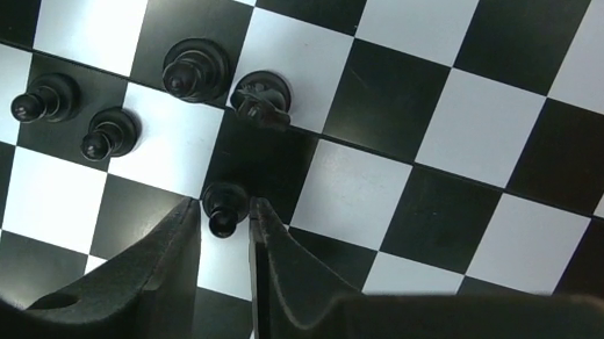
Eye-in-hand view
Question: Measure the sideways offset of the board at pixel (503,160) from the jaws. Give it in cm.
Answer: It comes to 8.9 cm to the right.

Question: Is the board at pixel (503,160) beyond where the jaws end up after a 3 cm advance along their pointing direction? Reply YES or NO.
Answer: NO

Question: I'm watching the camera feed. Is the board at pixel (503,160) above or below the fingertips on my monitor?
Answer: The board at pixel (503,160) appears above the fingertips in the frame.

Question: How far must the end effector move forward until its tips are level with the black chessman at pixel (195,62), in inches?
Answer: 1.2 in.

